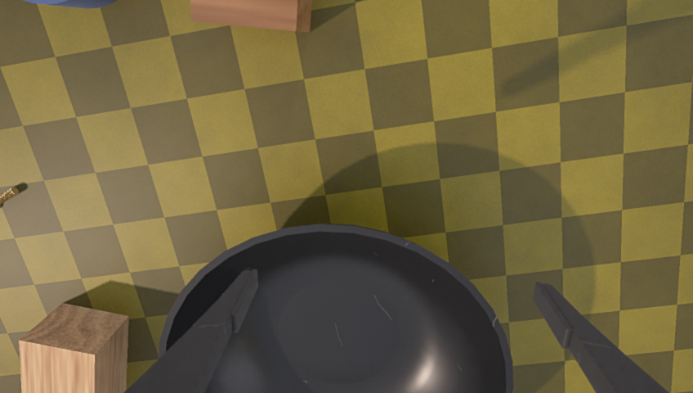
distance from camera to the bowl at (347,318): 23.8 cm
3D dist the point at (420,64) to the bowl at (347,318): 12.9 cm
camera depth of the point at (307,340): 24.4 cm
